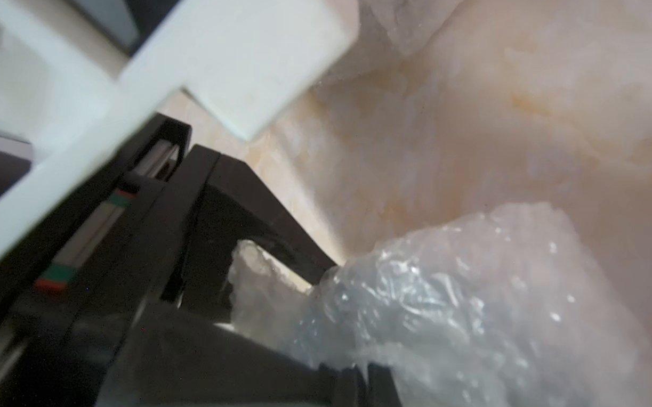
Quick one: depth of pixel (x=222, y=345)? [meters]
~0.086 meters
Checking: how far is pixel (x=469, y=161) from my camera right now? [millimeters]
~149 millimeters
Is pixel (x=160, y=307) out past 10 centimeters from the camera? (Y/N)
N
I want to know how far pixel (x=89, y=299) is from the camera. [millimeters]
~80 millimeters
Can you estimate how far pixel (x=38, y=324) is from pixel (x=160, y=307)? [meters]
~0.020 meters
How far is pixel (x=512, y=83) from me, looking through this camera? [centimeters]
~14.2 centimeters
